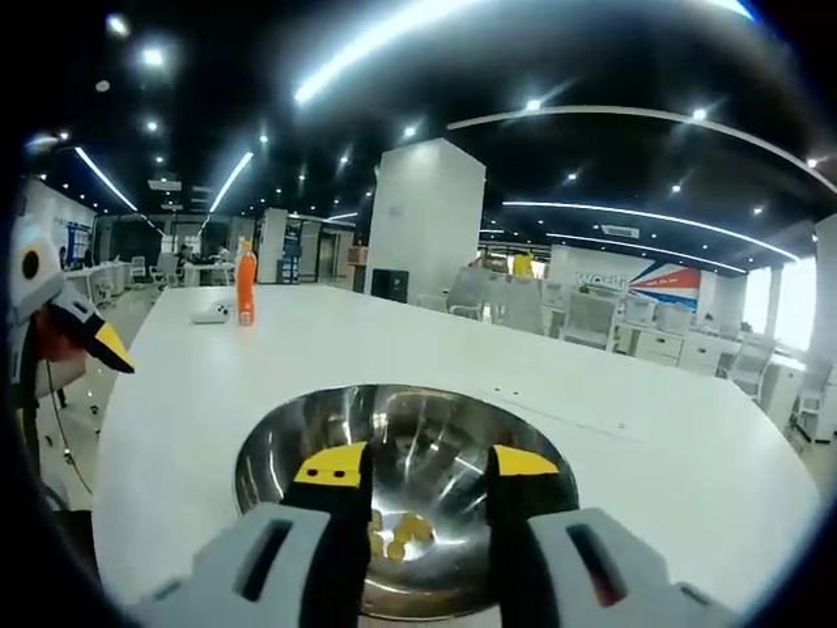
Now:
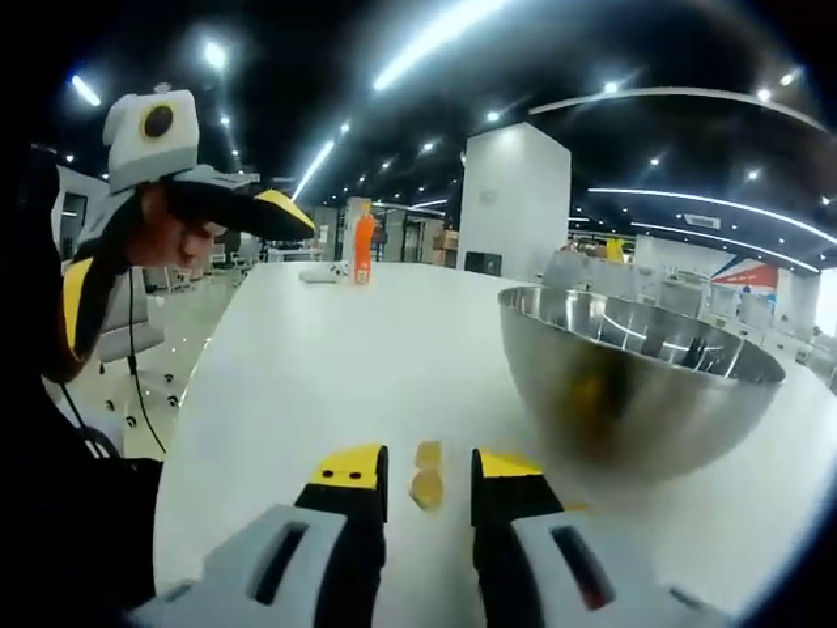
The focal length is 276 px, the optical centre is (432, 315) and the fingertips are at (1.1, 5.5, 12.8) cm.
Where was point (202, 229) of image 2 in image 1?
[76, 343]
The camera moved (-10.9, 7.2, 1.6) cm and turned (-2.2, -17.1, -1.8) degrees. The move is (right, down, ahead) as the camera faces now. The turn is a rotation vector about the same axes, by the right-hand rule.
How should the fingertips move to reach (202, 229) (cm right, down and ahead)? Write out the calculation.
In image 1: (76, 343)
Lens distortion: too large to triangulate
Depth by eye: about 15.0 cm
Right of the camera: about -17.8 cm
Down from the camera: about -6.7 cm
Offset = (right, down, depth) - fingertips = (-17.8, -6.7, 15.0) - (1.1, 5.5, 12.8) = (-18.9, -12.2, 2.2) cm
If I closed now, would that point be between the fingertips? no
